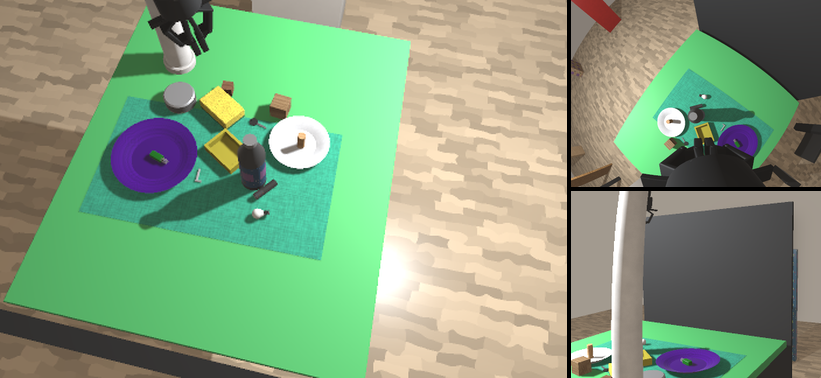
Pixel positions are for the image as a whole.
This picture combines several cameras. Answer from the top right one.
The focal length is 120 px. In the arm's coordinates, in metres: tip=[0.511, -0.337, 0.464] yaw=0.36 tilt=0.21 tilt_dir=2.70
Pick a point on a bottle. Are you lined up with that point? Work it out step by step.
Bottle: at (694, 115)
Spot straight below the gripper: (709, 120)
Gap right in the picture ≈ -0.048 m
Gap up in the picture ≈ 0.033 m
Picture right, in the arm's axes = (cos(yaw), sin(yaw)) = (cos(0.36), sin(0.36)) = (0.936, 0.352)
Picture up, in the arm's axes = (-sin(yaw), cos(yaw)) = (-0.352, 0.936)
Move = gap right · picture right + gap up · picture up = -0.048 · (0.936, 0.352) + 0.033 · (-0.352, 0.936) = (-0.057, 0.014) m
New position = tip + move = (0.511, -0.337) + (-0.057, 0.014) = (0.454, -0.323) m
Length of the move = √((-0.057)² + 0.014²) = 0.059 m
Lined up (within 0.02 m)? 0.059 ≥ 0.02, so no
